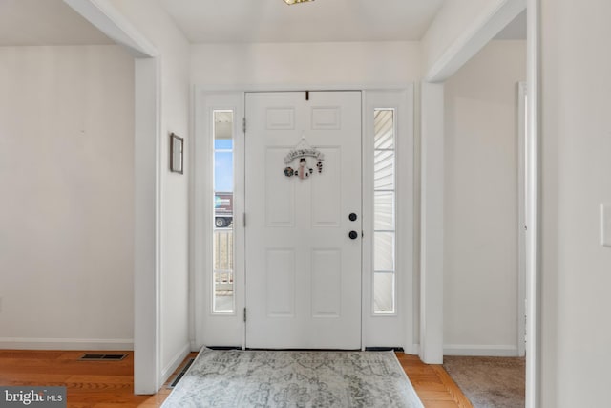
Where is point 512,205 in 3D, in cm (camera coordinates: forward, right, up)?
(262, 163, -2)

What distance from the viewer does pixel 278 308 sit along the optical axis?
2.70 meters

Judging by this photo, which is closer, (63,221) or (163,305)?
(163,305)

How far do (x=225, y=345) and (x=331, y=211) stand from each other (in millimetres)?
1386

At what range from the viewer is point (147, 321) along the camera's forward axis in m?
2.09

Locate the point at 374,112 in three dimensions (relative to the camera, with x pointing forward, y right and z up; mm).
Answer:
(2711, 564, 746)

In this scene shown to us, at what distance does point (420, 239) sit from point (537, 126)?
1.49 m

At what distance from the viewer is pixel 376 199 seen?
2.75 metres

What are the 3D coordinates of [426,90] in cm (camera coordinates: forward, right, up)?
(254, 92, 87)

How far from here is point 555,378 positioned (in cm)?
118

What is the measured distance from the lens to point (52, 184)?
2.68m

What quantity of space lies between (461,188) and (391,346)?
1.38 metres

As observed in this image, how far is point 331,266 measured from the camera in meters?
2.70

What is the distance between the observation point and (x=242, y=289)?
8.85ft

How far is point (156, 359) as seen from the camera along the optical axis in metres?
2.10

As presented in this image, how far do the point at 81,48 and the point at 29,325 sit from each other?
2.28 m

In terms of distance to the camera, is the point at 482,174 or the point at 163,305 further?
the point at 482,174

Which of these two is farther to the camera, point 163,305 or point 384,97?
point 384,97

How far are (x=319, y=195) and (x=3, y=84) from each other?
8.82 ft

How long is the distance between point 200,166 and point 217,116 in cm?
45

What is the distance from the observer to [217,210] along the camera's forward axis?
2.76 meters
